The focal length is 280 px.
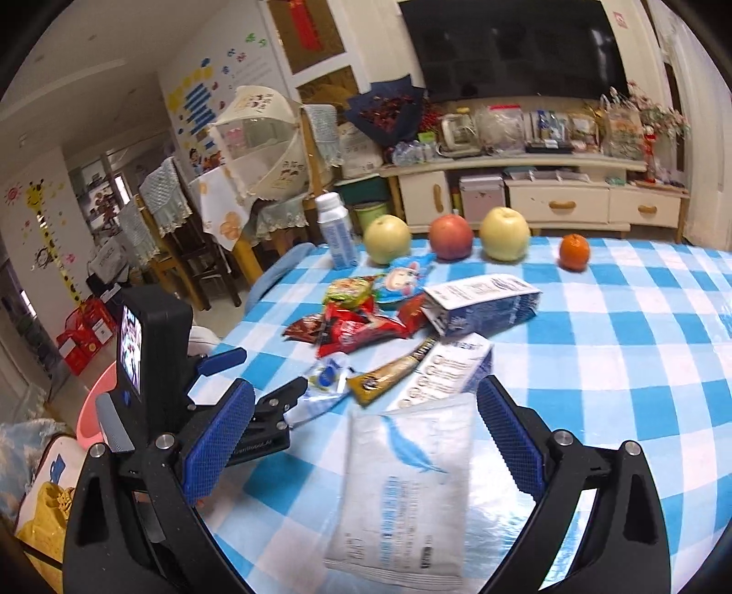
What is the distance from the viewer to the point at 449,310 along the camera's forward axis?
0.24 metres

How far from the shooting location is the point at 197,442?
2.58 inches

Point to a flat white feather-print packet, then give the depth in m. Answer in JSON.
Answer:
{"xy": [403, 484], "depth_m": 0.146}

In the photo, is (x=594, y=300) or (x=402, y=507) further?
(x=594, y=300)

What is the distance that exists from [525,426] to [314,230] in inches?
78.79

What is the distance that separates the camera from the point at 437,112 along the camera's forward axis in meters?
1.24

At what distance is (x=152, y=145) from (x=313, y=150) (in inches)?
176.17

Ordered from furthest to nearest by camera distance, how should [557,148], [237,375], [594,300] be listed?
[557,148] > [237,375] > [594,300]

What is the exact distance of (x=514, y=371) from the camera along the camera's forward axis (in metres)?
0.24

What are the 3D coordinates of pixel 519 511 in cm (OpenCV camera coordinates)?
(10.6, 14.7, 13.6)

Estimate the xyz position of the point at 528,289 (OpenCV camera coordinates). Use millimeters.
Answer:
(174, -14, 272)

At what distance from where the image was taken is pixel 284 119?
1113mm

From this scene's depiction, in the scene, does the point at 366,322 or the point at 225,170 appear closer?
the point at 366,322

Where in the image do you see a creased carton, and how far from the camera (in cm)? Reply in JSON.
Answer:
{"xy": [481, 303], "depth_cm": 24.9}

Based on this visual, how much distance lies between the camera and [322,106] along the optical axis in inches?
49.22

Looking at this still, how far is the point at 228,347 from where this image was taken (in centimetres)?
40.0

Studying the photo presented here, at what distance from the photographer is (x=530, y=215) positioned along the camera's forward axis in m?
1.16

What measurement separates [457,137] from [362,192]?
63.2cm

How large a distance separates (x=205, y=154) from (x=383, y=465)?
2.81 meters

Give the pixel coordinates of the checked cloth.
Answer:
[617, 329]
